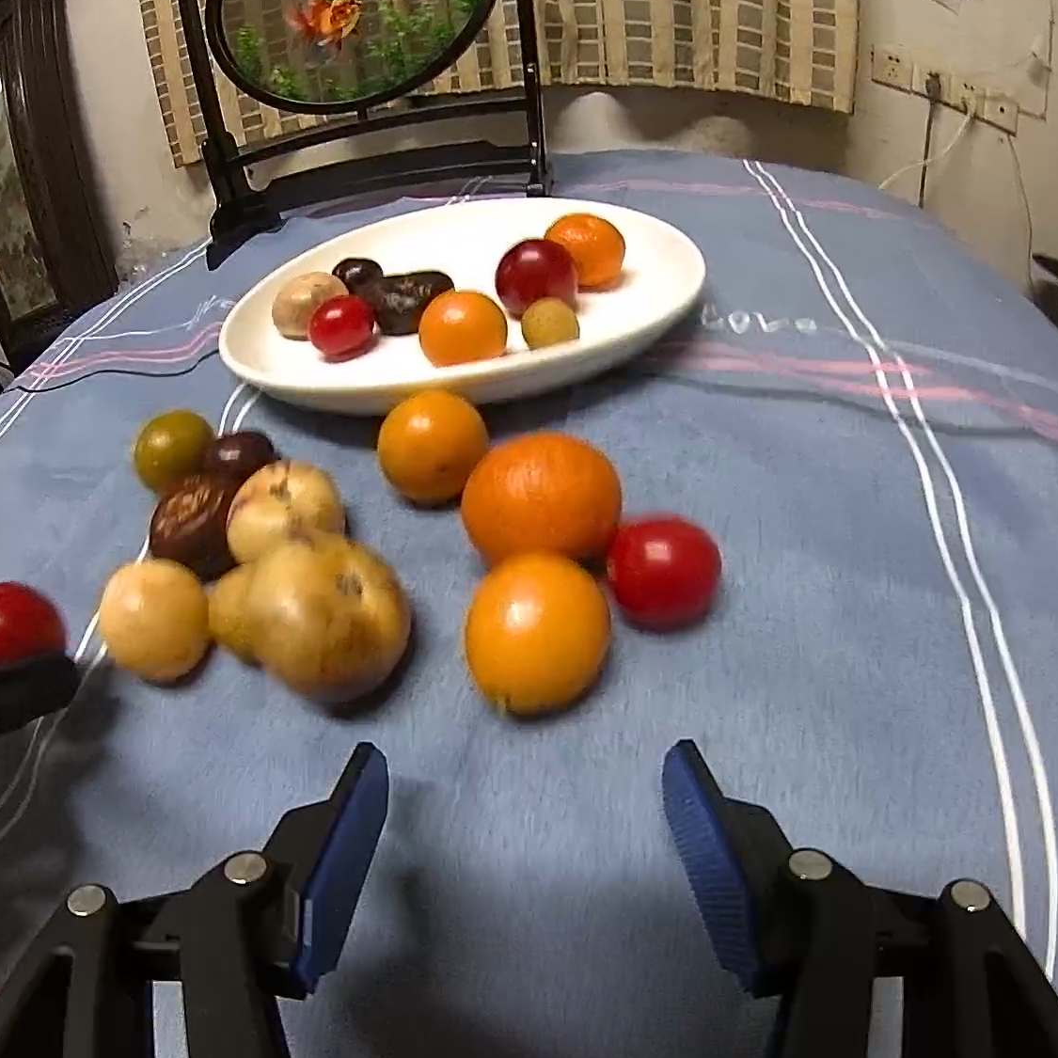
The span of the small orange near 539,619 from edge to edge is 33 millimetres.
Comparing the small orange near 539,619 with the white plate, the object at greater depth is the white plate.
